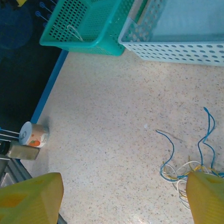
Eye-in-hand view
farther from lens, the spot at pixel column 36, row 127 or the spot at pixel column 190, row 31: spot at pixel column 36, row 127
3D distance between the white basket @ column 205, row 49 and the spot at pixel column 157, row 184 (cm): 24
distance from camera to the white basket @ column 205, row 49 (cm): 27
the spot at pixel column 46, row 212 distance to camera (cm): 8
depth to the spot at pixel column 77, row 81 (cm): 60
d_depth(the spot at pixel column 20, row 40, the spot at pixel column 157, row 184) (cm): 35
